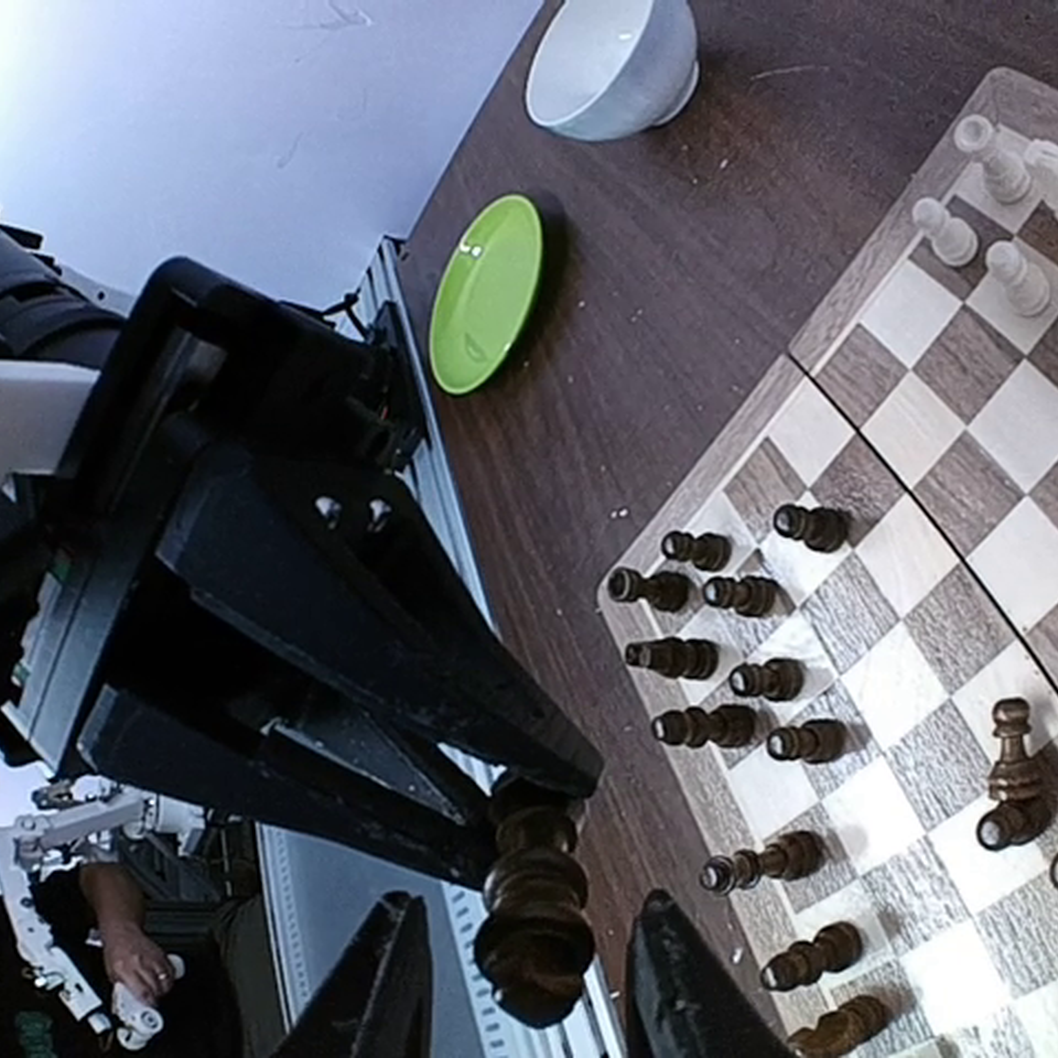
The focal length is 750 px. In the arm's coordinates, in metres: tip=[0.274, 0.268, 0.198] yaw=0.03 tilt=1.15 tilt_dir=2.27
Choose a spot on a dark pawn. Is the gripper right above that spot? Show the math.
Dark pawn: at (823, 527)
Spot straight below the gripper: (525, 923)
Offset right in the picture ≈ -0.034 m (as if seen from straight overhead; perspective puts the point's pixel right of the landing spot)
Offset up in the picture ≈ 0.102 m
Picture right, in the arm's axes = (cos(yaw), sin(yaw)) = (cos(0.03), sin(0.03)) = (1.000, 0.030)
Picture up, in the arm's axes = (-sin(yaw), cos(yaw)) = (-0.030, 1.000)
Move = offset right × picture right + offset up × picture up = -0.034 × (1.000, 0.030) + 0.102 × (-0.030, 1.000) = (-0.037, 0.101) m
Target = tip + move = (0.274, 0.268) + (-0.037, 0.101) = (0.237, 0.369) m
Length of the move = √((-0.037)² + 0.101²) = 0.108 m
Lined up (within 0.02 m)? 0.108 ≥ 0.02, so no
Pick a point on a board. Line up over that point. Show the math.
Board: at (1023, 560)
Spot straight below the gripper: (525, 923)
Offset right in the picture ≈ 0.028 m
Offset up in the picture ≈ 0.072 m
Picture right, in the arm's axes = (cos(yaw), sin(yaw)) = (cos(0.03), sin(0.03)) = (1.000, 0.030)
Picture up, in the arm's axes = (-sin(yaw), cos(yaw)) = (-0.030, 1.000)
Move = offset right × picture right + offset up × picture up = 0.028 × (1.000, 0.030) + 0.072 × (-0.030, 1.000) = (0.026, 0.073) m
Target = tip + move = (0.274, 0.268) + (0.026, 0.073) = (0.300, 0.341) m
Length of the move = √(0.026² + 0.073²) = 0.077 m
Lined up before moving (within 0.02 m)? 0.077 ≥ 0.02, so no
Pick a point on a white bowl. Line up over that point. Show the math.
White bowl: at (631, 89)
Spot straight below the gripper: (525, 923)
Offset right in the picture ≈ -0.067 m (as if seen from straight overhead; perspective puts the point's pixel right of the landing spot)
Offset up in the picture ≈ 0.355 m
Picture right, in the arm's axes = (cos(yaw), sin(yaw)) = (cos(0.03), sin(0.03)) = (1.000, 0.030)
Picture up, in the arm's axes = (-sin(yaw), cos(yaw)) = (-0.030, 1.000)
Move = offset right × picture right + offset up × picture up = -0.067 × (1.000, 0.030) + 0.355 × (-0.030, 1.000) = (-0.078, 0.353) m
Target = tip + move = (0.274, 0.268) + (-0.078, 0.353) = (0.196, 0.621) m
Length of the move = √((-0.078)² + 0.353²) = 0.362 m
Lined up before moving (within 0.02 m)? 0.362 ≥ 0.02, so no
